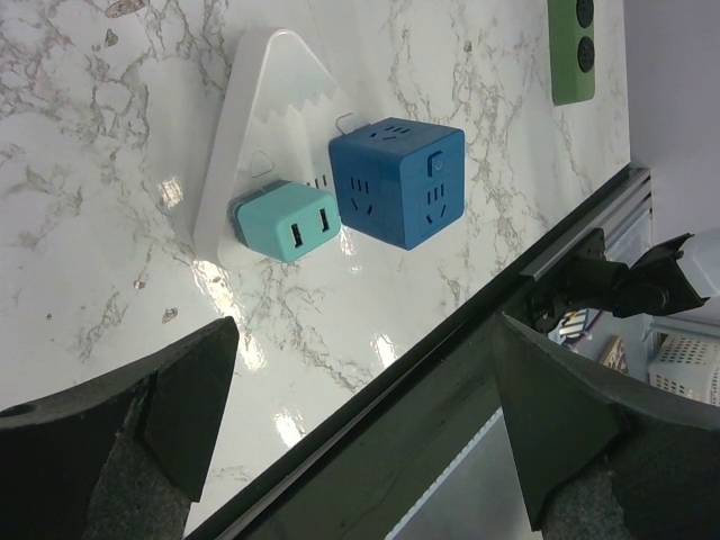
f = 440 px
1. Would you say the blue cube socket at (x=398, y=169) is wider than 0.05 metres? Answer yes or no.
Yes.
2. To be placed on the teal adapter, does the white triangular board at (x=286, y=107) have to go down or up in the frame?
down
3. Which side is the blue cube socket on compared to the teal adapter in the image, right or left?
right
4. how far and which way, in camera directions (left/right, up/down, forward/back), is the white triangular board at (x=286, y=107) from the blue cube socket at (x=398, y=169)? [m] Use signs: + is left and up and forward.
(0.061, 0.036, 0.008)
